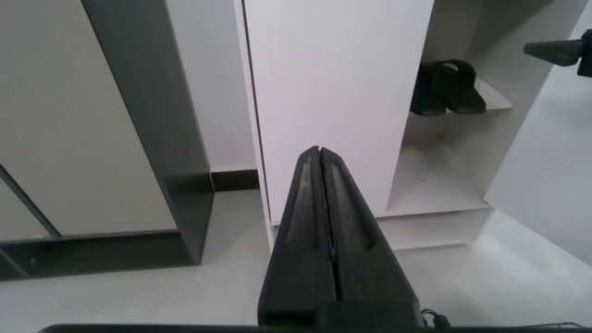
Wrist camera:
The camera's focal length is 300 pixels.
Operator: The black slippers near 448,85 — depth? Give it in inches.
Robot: 20.7
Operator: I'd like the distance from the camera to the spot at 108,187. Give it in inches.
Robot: 19.0
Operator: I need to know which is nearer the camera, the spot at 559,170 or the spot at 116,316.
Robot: spot at 559,170
